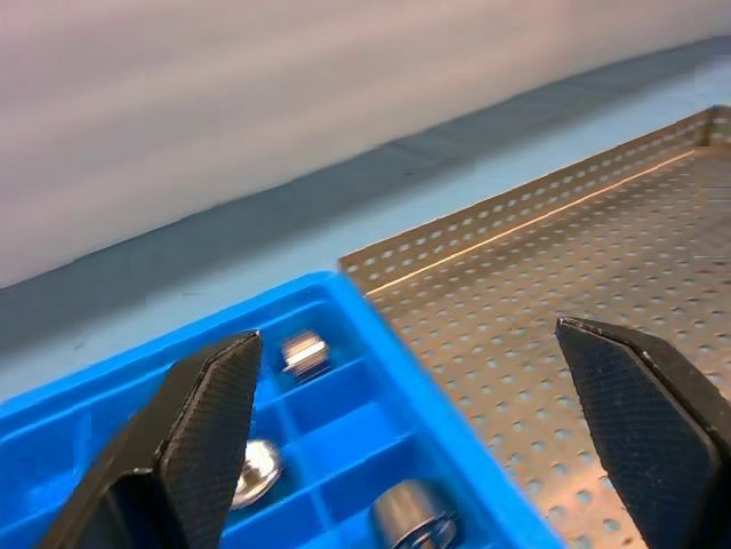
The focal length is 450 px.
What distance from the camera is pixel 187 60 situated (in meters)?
0.460

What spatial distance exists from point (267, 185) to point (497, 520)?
487 millimetres

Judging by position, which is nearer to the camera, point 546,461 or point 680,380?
point 680,380

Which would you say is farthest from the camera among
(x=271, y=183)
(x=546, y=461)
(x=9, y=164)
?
(x=271, y=183)

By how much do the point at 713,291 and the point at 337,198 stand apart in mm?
364

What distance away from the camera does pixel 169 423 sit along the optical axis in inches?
2.63

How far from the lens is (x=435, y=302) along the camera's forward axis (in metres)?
0.341

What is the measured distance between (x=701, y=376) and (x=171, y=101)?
52.1 cm

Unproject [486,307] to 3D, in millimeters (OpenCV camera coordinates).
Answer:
(87, 20, 330)

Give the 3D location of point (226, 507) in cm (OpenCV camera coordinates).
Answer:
(-2.5, 4.1, 8.0)

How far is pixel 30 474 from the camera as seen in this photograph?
25.7 centimetres

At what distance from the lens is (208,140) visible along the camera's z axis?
51.2 centimetres

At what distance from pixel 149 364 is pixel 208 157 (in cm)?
32.3

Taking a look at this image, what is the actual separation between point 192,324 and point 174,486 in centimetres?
23.4

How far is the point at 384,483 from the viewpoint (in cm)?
22.2

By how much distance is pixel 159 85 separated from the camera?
1.511ft

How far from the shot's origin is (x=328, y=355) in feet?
0.978

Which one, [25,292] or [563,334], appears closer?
[563,334]

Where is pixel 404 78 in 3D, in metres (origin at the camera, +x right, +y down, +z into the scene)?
(0.049, -0.260, 0.580)

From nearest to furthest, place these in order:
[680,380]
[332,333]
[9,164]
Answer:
[680,380]
[332,333]
[9,164]

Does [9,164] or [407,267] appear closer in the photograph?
[407,267]

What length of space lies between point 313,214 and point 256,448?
0.311 metres

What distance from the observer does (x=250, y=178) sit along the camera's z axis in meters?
0.559
